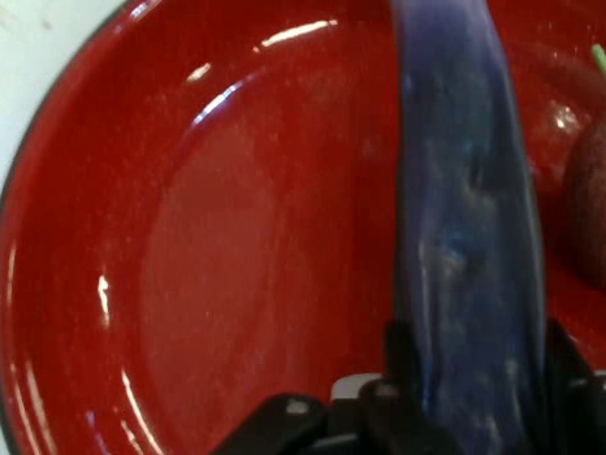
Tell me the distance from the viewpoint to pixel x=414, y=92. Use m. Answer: 0.185 meters
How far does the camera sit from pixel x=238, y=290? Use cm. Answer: 25.5 centimeters
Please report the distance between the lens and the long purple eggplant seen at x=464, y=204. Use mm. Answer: 175 millimeters
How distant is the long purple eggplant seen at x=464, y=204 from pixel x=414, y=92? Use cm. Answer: 3.0 centimeters
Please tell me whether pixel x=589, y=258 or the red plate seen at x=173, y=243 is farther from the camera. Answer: the red plate seen at x=173, y=243
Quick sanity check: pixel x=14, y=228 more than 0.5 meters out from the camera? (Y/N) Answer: N
